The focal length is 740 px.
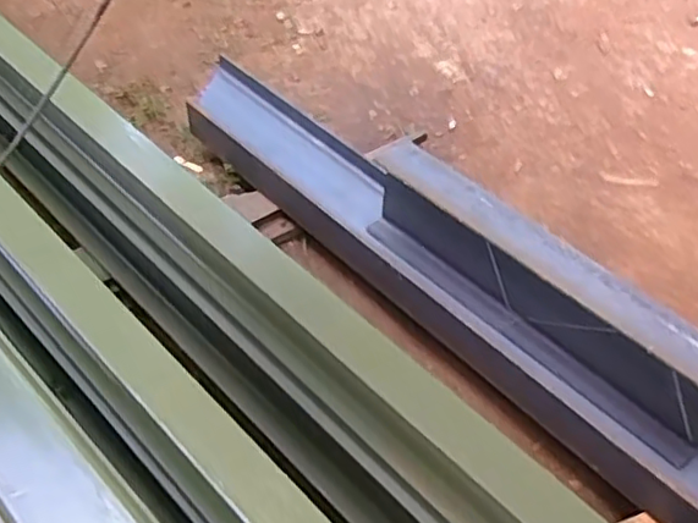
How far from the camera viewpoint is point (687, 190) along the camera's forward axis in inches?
58.40

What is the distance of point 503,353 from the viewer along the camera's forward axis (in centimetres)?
108.0

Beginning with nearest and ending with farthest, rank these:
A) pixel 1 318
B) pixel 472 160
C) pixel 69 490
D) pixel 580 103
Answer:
pixel 69 490, pixel 1 318, pixel 472 160, pixel 580 103

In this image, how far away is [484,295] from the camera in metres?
1.118

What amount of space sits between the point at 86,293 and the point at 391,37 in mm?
1269

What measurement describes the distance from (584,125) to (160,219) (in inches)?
41.66

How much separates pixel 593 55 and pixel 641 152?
1.275ft

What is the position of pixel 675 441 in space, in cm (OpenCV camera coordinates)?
(41.3, 22.8, 92.6)

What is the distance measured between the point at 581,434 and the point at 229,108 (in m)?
0.858

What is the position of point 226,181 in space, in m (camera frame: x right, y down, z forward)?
(-0.223, -0.146, 1.367)

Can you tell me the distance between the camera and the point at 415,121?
1589 mm

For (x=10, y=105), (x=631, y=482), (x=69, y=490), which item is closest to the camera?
(x=69, y=490)

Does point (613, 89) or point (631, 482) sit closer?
point (631, 482)

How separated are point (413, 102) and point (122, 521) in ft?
3.940

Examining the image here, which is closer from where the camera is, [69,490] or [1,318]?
[69,490]

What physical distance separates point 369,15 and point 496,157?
0.600 metres

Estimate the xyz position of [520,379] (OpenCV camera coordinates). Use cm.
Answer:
(24.6, 16.9, 105.9)

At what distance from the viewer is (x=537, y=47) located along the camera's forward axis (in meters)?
1.872

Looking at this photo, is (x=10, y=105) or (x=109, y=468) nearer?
(x=109, y=468)

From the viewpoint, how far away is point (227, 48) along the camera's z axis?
176.5cm

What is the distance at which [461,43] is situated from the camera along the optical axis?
1.852m

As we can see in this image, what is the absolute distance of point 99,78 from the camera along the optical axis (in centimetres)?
161.7

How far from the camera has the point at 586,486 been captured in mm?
988
